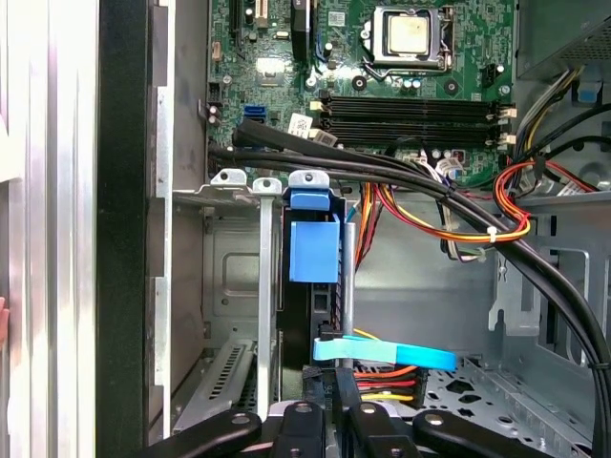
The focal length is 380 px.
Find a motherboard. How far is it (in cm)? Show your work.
Pixel: (359, 75)
Endpoints: (208, 87), (511, 92)
Size in the image = √((511 - 208)² + (92 - 87)²) = 303 px
Actual size ≈ 24.5 cm
Depth = focal length · actual size / size in the image = 380 · 24.5 / 303 = 30.7 cm
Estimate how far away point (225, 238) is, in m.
0.317
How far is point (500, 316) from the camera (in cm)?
27.2
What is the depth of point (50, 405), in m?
0.321
